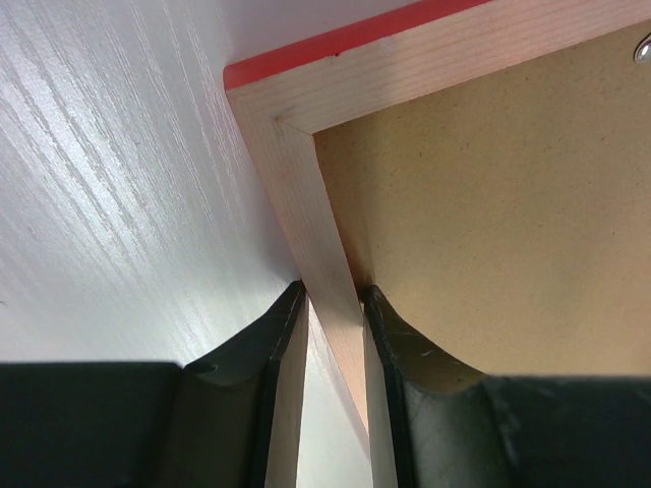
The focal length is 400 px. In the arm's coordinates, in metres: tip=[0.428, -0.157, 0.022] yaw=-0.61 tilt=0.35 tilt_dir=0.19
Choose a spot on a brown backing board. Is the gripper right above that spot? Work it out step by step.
Brown backing board: pixel (491, 198)
Going straight down, the gripper lands at: (333, 295)
Offset right in the image ≈ 0.056 m
Offset up in the image ≈ 0.035 m
Image right, in the arm's axes = (cos(yaw), sin(yaw)) = (cos(-0.61), sin(-0.61)) = (0.820, -0.573)
Image up, in the arm's axes = (-sin(yaw), cos(yaw)) = (0.573, 0.820)
Move = offset right × image right + offset up × image up = 0.056 × (0.820, -0.573) + 0.035 × (0.573, 0.820) = (0.066, -0.003) m
Goal = tip + move = (0.428, -0.157) + (0.066, -0.003) = (0.494, -0.160) m
Distance to move = √(0.066² + (-0.003)²) = 0.066 m
Lined up (within 0.02 m)? 0.066 ≥ 0.02, so no
